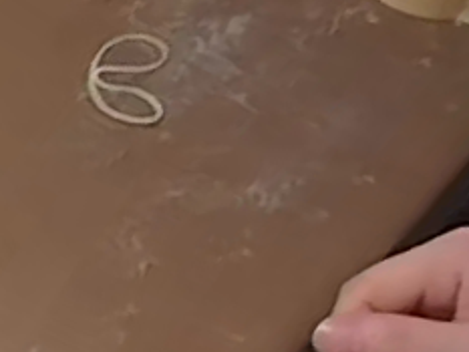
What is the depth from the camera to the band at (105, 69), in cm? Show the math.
Edges: (131, 33), (131, 125)
Physical span across the line of sight ≈ 5.2 cm
Span in the image = 125 - 33 = 92 px
Focal length ≈ 1180 px
Distance = focal length × physical span / span in the image = 1180 × 5.2 / 92 = 66.7 cm
